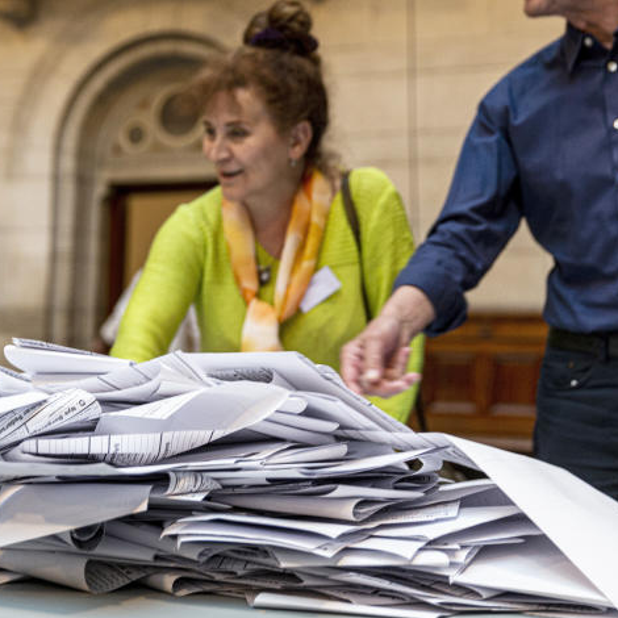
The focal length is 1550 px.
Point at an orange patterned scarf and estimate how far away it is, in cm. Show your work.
Location: (288, 264)
Edges: (246, 351), (314, 168)
Apparent span = sqrt((314 - 246)^2 + (351 - 168)^2) = 195 px
True span ≈ 38.9 cm
Depth = focal length * true span / apparent span = 1550 * 38.9 / 195 = 309.2 cm
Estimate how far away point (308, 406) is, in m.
1.644
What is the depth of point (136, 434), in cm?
159.2
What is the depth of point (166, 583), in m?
1.576
